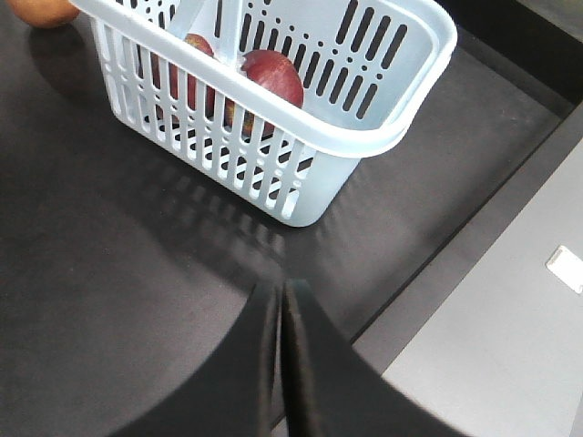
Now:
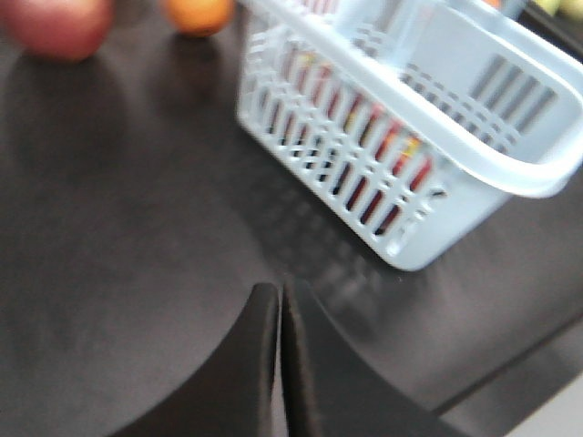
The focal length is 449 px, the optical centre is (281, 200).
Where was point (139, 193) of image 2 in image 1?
[24, 225]
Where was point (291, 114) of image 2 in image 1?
[157, 106]
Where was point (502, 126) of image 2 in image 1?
[368, 64]
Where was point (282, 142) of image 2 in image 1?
[161, 128]
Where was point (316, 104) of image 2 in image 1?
[175, 96]
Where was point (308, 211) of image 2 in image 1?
[204, 194]
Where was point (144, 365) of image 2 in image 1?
[69, 395]
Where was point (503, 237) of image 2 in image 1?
[393, 167]
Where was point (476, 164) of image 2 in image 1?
[323, 142]
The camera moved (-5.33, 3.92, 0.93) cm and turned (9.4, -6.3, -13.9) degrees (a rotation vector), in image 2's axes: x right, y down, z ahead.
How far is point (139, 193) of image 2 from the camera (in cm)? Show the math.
In image 1: (24, 225)
Lens distortion: small
With the camera's turn undone = (24, 225) rotated by (-9.4, 6.3, 13.9) degrees = (76, 241)
Disparity in x = 76 - 139 = -63 px
Pixels from centre = 76 - 281 = -205 px
Depth = (focal length × move right - pixels from centre × move ahead) / disparity = (449 × (-5.33) - (-205) × 0.93) / (-63) = (-2393.17 - (-190.65)) / (-63) = -2202.52 / (-63) = 35.0 cm
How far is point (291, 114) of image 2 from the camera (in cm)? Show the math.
In image 1: (157, 106)
Lens distortion: small
With the camera's turn undone = (157, 106) rotated by (-9.4, 6.3, 13.9) degrees = (227, 162)
Disparity in x = 227 - 291 = -64 px
Pixels from centre = 227 - 281 = -54 px
Depth = (focal length × move right - pixels from centre × move ahead) / disparity = (449 × (-5.33) - (-54) × 0.93) / (-64) = (-2393.17 - (-50.22)) / (-64) = -2342.95 / (-64) = 36.6 cm
